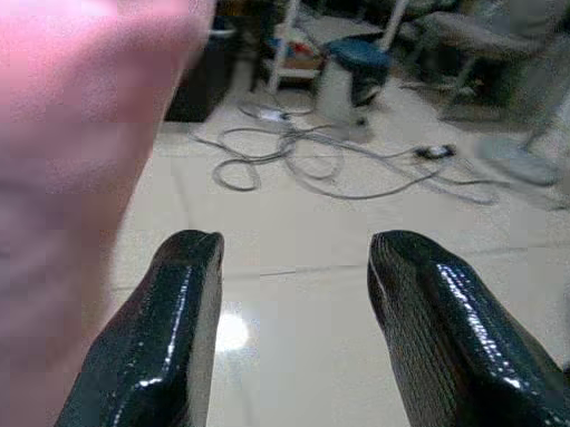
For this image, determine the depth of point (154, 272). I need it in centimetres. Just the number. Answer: 7.2
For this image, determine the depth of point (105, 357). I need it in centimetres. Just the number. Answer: 6.0
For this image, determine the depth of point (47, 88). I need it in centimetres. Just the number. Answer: 15.6
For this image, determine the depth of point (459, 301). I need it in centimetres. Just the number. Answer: 6.8
